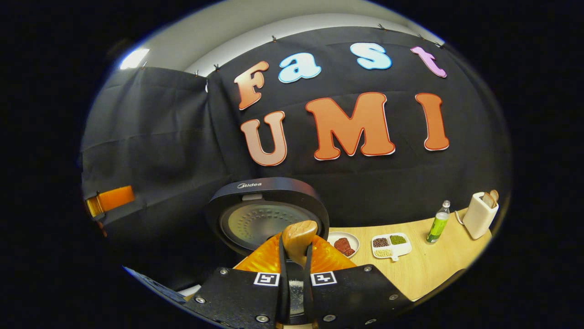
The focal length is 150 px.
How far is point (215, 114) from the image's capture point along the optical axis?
73.1 centimetres

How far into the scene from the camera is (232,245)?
24.3 cm

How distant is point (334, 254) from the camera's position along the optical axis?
0.093 m

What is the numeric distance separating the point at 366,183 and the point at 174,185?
1108 millimetres

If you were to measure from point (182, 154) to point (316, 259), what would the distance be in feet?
3.303

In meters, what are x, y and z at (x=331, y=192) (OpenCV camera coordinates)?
(0.178, 0.132, 0.660)

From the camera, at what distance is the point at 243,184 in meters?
0.193

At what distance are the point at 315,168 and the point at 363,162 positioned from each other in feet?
0.732

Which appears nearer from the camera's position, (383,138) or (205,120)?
(383,138)

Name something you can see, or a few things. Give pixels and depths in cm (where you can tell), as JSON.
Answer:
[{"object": "wooden spoon", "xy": [299, 240], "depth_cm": 10.8}, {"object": "dark-lidded rice cooker", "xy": [267, 212], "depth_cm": 22.4}, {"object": "tabletop", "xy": [424, 269]}]

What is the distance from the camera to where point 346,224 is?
65.9 cm

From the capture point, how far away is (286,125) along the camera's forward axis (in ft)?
2.209

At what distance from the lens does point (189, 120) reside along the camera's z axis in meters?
0.742

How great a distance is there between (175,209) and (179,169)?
1.001 ft

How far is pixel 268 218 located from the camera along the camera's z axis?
0.230 m

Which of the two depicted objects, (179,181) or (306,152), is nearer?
(306,152)

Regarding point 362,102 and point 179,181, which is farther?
point 179,181

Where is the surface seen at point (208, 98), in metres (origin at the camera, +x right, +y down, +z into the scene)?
(-0.564, -0.520, 0.731)
